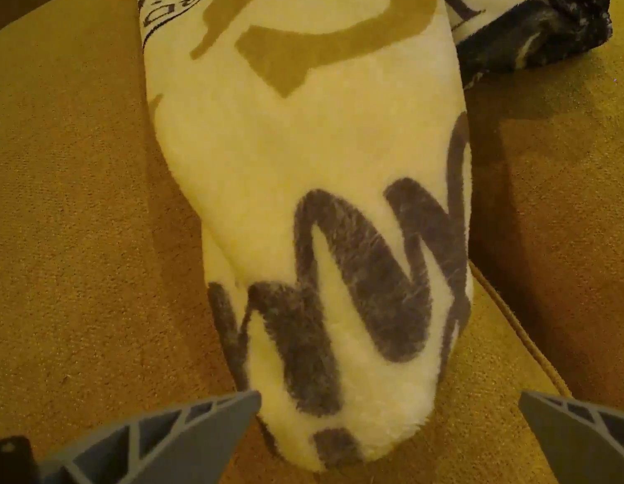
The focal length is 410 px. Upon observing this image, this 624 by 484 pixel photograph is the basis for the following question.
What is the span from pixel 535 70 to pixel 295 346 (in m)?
0.264

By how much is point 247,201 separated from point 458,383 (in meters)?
0.131

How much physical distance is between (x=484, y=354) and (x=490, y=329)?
17 millimetres

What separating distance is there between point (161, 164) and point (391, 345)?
7.76 inches

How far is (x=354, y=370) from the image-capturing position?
114 millimetres

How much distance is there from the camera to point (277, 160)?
0.477ft

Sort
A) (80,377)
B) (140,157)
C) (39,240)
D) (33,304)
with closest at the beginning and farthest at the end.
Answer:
(80,377), (33,304), (39,240), (140,157)

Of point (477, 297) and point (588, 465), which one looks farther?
point (477, 297)

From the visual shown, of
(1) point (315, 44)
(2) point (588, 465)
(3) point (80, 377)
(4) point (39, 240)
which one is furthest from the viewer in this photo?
(4) point (39, 240)

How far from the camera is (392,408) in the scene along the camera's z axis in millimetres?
110

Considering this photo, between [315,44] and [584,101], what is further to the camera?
[584,101]

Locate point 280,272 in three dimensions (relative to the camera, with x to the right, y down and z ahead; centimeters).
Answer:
(-1.0, 0.9, 13.1)

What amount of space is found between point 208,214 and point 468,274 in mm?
99

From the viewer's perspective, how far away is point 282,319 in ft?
0.418

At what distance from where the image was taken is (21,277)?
222 mm

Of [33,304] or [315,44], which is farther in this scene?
[33,304]

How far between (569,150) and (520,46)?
73 millimetres

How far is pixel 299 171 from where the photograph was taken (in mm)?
141

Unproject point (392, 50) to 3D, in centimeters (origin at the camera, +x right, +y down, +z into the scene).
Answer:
(3.0, -7.6, 15.9)

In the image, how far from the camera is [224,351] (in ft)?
0.498

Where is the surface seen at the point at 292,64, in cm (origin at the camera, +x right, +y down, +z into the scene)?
(-0.8, -6.8, 15.9)

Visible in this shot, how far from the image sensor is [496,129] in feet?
0.825

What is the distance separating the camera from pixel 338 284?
4.81 inches
